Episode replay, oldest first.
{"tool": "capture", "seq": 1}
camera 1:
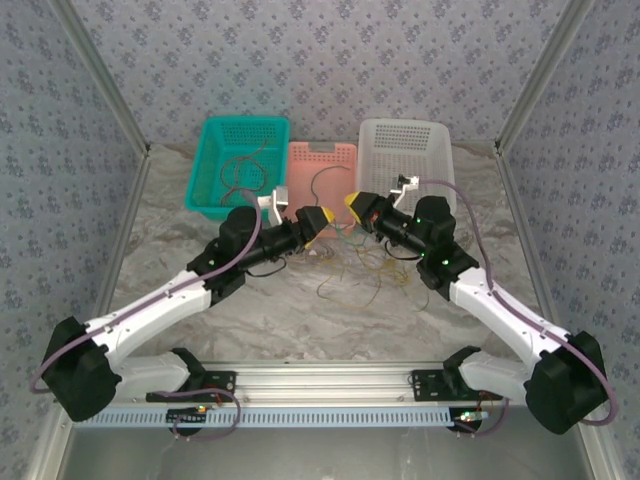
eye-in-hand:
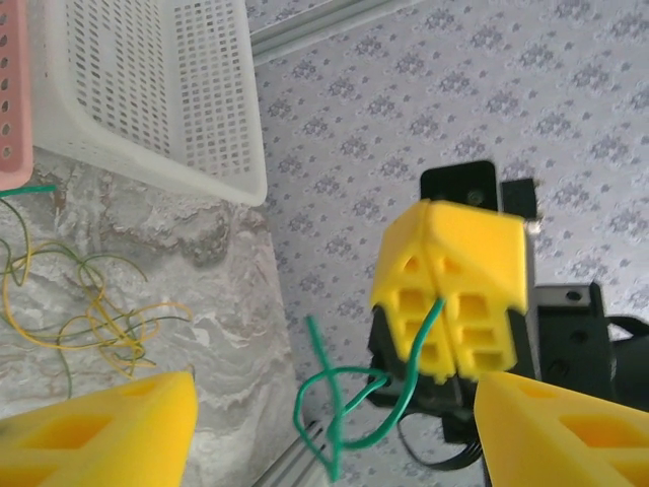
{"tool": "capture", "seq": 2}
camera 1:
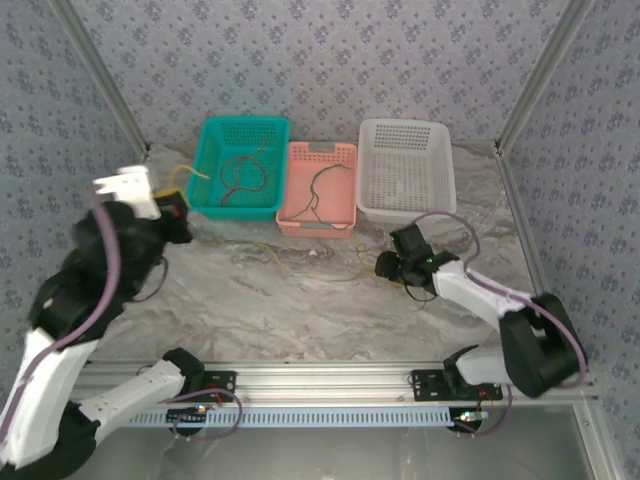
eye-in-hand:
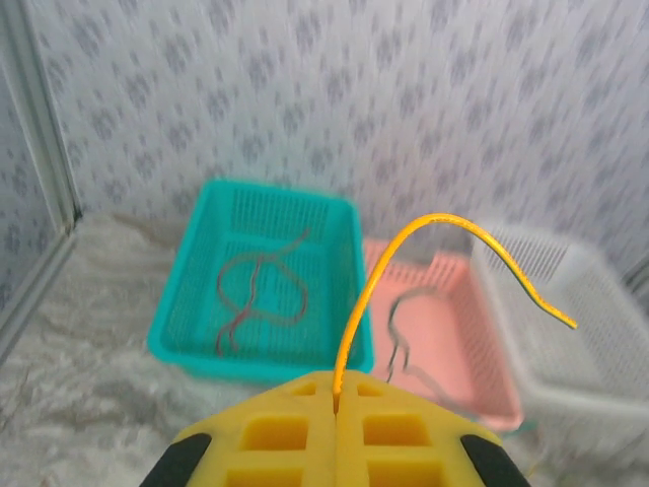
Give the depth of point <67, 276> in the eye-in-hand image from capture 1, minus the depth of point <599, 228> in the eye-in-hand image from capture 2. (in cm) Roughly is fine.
-49 centimeters
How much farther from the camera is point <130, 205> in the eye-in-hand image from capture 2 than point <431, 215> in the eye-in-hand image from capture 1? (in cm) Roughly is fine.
60 centimeters
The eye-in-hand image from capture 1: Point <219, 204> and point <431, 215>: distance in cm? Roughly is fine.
48 centimeters
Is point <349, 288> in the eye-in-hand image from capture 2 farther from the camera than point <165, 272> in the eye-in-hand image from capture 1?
Yes
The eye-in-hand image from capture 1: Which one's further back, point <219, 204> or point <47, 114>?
Point <219, 204>
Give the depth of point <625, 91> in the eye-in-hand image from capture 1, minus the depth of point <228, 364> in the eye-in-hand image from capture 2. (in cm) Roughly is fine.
16 centimeters
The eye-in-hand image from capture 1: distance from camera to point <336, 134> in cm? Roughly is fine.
74 centimeters
